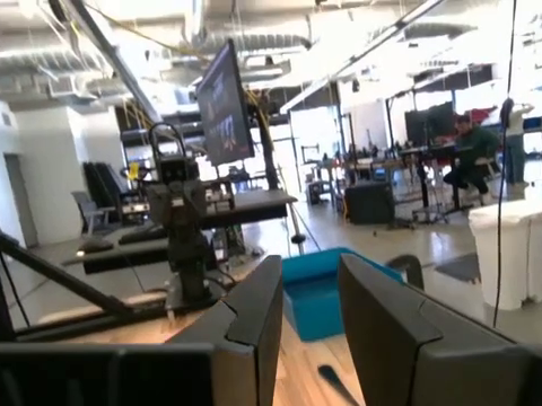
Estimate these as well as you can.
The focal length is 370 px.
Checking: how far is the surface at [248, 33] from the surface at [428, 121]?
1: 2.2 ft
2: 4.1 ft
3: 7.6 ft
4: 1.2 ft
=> 3
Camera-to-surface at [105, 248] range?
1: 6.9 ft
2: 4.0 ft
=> 2
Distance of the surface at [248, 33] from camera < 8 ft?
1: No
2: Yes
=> 1
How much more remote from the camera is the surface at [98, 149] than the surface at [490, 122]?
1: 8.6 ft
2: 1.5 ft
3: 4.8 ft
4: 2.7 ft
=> 4
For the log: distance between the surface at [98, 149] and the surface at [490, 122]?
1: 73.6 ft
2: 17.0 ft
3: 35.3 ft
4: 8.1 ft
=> 2
